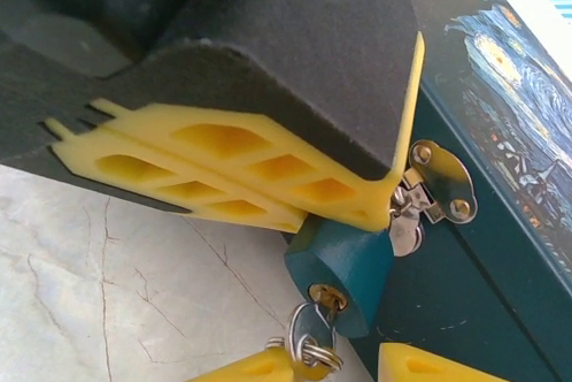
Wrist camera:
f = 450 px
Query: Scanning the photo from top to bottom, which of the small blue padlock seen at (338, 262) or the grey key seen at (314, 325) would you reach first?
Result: The small blue padlock.
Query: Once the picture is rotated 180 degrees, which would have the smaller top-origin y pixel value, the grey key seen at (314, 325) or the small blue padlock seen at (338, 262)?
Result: The grey key.
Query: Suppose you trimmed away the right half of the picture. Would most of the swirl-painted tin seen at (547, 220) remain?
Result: No.
